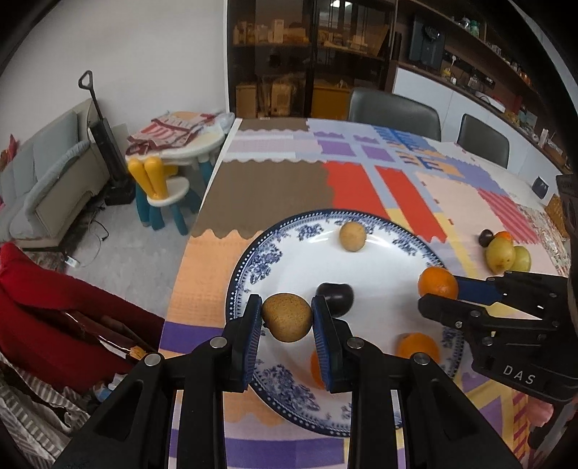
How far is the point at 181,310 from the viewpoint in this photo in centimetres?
16.7

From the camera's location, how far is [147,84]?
98.9 cm

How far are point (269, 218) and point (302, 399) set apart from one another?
18.6 cm

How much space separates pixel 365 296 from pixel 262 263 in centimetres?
9.6

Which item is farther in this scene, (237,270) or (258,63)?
(258,63)

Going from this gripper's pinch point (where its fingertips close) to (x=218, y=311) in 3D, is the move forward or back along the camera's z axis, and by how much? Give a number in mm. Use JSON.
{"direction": "forward", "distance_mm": 40}

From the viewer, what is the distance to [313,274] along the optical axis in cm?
19.6

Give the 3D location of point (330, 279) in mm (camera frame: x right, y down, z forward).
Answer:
(39, 31, 193)

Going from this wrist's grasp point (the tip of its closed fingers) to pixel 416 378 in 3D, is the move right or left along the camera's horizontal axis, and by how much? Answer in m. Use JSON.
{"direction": "right", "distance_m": 0.044}

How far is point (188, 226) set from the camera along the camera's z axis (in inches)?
48.37

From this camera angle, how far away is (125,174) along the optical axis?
1.361 metres

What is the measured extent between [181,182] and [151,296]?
24.89 inches

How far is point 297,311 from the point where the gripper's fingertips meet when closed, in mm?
25

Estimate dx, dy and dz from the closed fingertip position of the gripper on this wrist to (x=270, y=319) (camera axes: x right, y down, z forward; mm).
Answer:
(-8, 2, -24)

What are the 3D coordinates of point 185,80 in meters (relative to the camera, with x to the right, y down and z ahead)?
(-0.661, -1.076, 1.038)

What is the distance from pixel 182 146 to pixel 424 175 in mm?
1024

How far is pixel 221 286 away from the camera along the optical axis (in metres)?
0.186

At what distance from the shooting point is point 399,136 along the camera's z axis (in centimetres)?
50.4

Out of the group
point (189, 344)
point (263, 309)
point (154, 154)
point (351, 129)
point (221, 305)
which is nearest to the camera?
point (263, 309)

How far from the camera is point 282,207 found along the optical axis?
0.864 ft

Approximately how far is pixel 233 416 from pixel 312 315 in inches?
3.83

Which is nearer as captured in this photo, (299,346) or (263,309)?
(263,309)

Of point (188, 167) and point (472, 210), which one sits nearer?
point (472, 210)

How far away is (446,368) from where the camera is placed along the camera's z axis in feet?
0.416

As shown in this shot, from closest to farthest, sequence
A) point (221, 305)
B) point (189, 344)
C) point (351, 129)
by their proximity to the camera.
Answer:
point (189, 344), point (221, 305), point (351, 129)

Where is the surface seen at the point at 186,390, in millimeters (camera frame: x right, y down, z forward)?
(-30, 43, 51)

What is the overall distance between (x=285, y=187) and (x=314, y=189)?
0.038 meters
